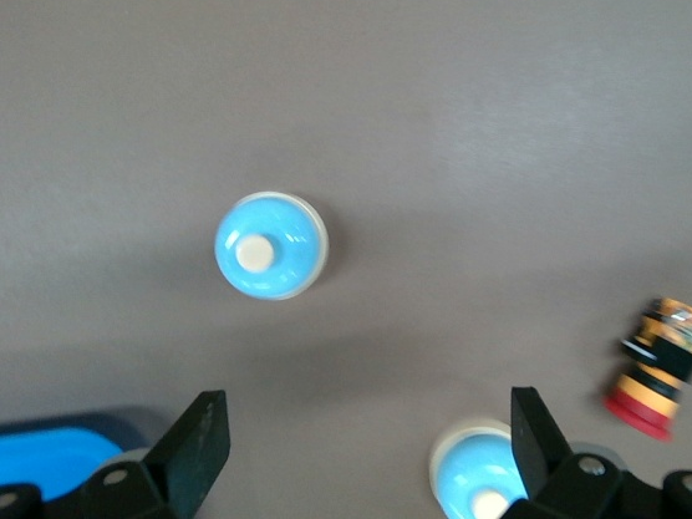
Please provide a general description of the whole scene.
The photo shows a plain grey surface with two blue objects that have white rims and white centres, one near the middle and one at the bottom. A banded, colourful item lies at the right, and part of another blue object is visible at the lower left. Black gripper fingers extend into the view from the bottom corners.
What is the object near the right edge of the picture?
It is a small item with black and yellow-orange bands and a flared red end.
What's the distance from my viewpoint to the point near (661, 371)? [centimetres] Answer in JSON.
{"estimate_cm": 26.9}
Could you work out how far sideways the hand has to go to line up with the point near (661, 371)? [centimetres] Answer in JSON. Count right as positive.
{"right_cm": 15.8}
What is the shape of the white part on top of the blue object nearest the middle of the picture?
The white part is round.
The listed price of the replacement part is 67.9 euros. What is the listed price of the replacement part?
The listed price of the replacement part is 67.9 euros.
